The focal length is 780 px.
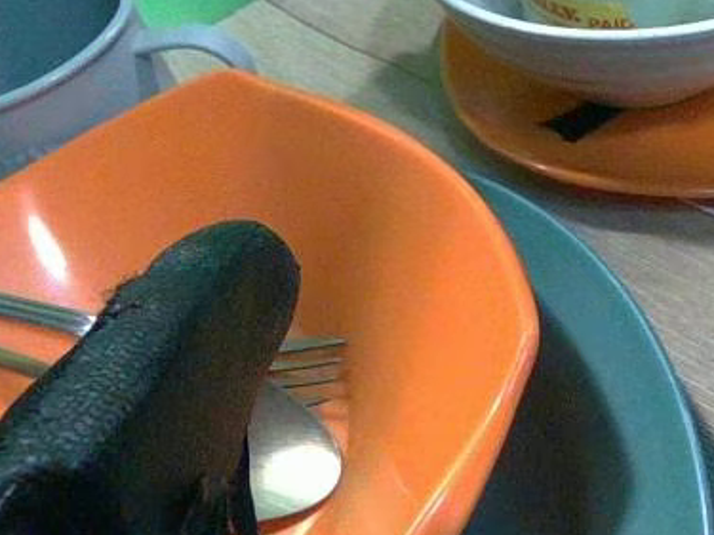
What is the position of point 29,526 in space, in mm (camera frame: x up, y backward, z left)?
(-18, -61, 23)

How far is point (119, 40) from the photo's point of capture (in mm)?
256

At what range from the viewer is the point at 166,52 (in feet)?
0.893

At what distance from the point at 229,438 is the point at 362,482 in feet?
0.377

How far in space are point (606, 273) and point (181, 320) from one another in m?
0.147

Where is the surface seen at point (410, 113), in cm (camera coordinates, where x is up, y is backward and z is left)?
(6.2, -31.0, -2.2)

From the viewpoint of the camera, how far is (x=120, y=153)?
0.824ft

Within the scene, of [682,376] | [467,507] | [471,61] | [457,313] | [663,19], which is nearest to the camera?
[467,507]

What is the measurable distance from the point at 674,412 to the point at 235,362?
0.405 ft

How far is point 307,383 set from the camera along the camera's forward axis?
22.6 centimetres

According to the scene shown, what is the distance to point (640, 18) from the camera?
0.801 feet

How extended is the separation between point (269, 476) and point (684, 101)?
0.618ft

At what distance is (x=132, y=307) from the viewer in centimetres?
7.7

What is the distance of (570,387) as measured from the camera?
194 millimetres

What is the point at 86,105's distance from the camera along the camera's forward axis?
9.98 inches

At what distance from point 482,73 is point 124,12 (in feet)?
0.424

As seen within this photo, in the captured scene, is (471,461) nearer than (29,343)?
Yes

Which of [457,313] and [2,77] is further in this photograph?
[2,77]

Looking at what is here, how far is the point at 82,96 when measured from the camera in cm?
25.1

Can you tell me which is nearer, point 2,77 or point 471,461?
point 471,461

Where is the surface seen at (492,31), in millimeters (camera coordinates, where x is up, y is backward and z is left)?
(72, -229, -41)

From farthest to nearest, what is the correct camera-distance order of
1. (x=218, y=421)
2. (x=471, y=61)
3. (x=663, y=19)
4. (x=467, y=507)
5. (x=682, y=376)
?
(x=471, y=61) → (x=663, y=19) → (x=682, y=376) → (x=467, y=507) → (x=218, y=421)

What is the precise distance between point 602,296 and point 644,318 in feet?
0.043
